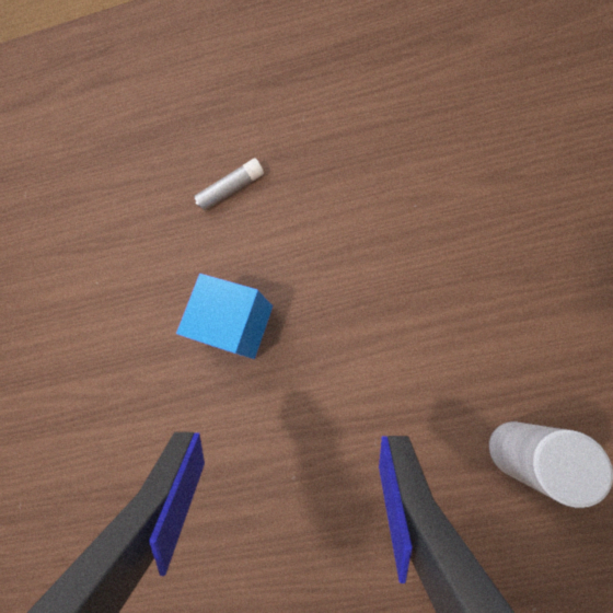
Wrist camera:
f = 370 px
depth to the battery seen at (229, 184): 22.4 centimetres
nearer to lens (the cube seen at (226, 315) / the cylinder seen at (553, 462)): the cylinder
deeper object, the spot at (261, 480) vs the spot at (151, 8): the spot at (151, 8)
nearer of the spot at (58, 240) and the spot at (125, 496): the spot at (125, 496)
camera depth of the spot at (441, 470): 17.9 centimetres
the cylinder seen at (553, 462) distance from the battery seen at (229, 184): 20.6 centimetres
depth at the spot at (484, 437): 17.9 centimetres
